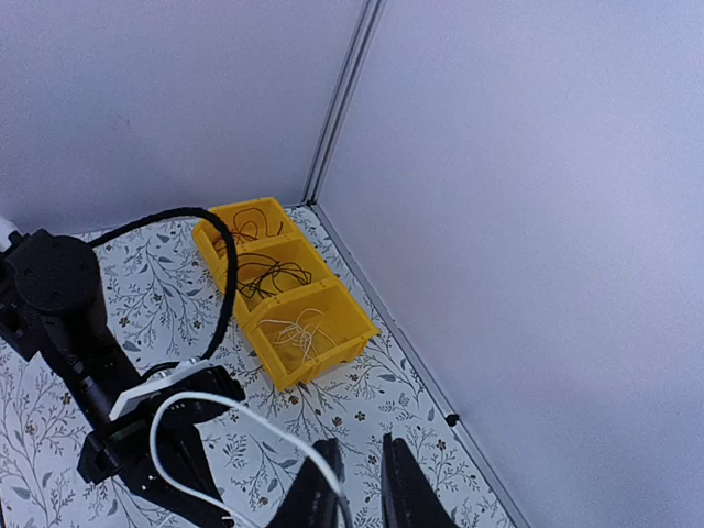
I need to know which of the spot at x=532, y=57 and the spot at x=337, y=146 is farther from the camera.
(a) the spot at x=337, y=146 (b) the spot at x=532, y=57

(a) the spot at x=337, y=146

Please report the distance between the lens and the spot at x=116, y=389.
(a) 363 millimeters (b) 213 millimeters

(b) 213 millimeters

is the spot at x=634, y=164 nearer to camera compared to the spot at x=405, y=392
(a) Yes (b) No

(a) Yes

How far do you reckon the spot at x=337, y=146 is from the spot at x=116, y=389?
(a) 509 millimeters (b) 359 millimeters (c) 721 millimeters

(c) 721 millimeters

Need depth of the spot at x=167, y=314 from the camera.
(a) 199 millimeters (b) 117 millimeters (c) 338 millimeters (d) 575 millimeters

(d) 575 millimeters

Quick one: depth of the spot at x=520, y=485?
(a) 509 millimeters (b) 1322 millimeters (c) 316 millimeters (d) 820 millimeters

(a) 509 millimeters

